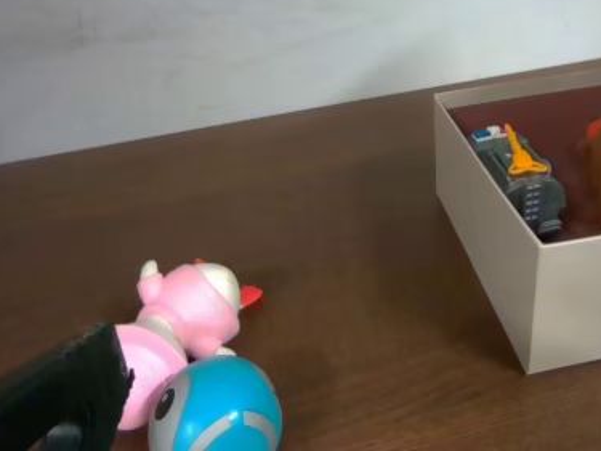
Relative to the blue ball, is the gripper positioned on the left or the right in this image?
Answer:
right
Is the pink toy outside the sphere of radius 10 cm centered on the gripper fingertips?
Answer:
yes
In this photo, which way must the blue ball travel vertically to reach the pink toy: up or down?
Answer:
up
